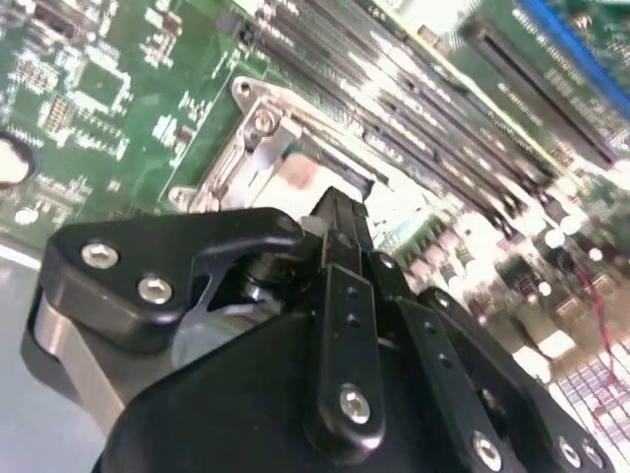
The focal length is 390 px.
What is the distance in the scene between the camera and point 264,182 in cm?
16.7

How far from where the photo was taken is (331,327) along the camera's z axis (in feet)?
0.262

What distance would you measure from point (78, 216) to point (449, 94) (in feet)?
0.563

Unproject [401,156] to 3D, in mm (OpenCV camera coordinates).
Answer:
(38, -34, 171)

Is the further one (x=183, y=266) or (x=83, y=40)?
(x=83, y=40)

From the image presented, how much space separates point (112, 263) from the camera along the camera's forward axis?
7.2cm

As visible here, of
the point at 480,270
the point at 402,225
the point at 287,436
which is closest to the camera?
the point at 287,436

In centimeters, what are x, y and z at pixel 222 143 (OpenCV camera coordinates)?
(-3.8, -3.8, 16.4)

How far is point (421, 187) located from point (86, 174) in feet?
0.489

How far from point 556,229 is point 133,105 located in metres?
0.202

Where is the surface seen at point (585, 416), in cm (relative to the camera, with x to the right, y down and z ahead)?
(13.4, 9.0, 19.1)

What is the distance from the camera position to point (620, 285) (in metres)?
0.203

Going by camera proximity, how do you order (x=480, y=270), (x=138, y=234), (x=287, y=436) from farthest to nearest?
(x=480, y=270) > (x=138, y=234) > (x=287, y=436)

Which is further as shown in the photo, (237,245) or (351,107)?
(351,107)

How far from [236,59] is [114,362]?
119 mm

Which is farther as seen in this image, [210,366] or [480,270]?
[480,270]

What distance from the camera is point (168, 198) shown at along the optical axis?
0.176 m

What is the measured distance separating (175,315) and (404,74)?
127 millimetres

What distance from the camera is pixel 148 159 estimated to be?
16.6cm

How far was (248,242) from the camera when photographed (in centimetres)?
10.0

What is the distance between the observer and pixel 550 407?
0.089 m

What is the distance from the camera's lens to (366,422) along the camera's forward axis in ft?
0.205

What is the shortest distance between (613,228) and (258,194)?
0.184m
